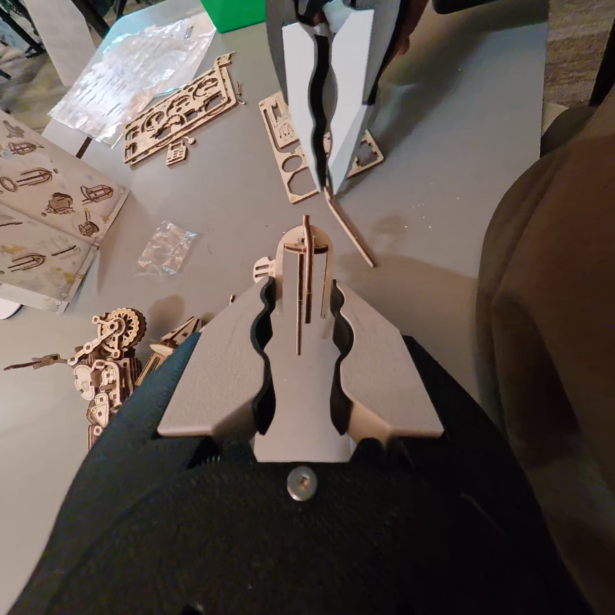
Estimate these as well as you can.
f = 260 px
I want to know how far pixel (582,400) is from the camera. (in centimeters) Answer: 9.7cm
In this image, which is closer: pixel (522,162) or pixel (164,213)? Answer: pixel (522,162)
Is the separation between pixel (121,112) and the camera under 90cm? Answer yes or no. Answer: yes
Between pixel (164,213) and pixel (582,400), how far is it (centimeters)? Answer: 36.4cm
Estimate depth: pixel (33,200). (in centimeters) Answer: 27.5cm
Which is further into the scene, pixel (388,241) or pixel (91,177)? Answer: pixel (91,177)
Length of the straight line joining pixel (121,112) and pixel (33,200) (centimeters)? Answer: 23.7cm
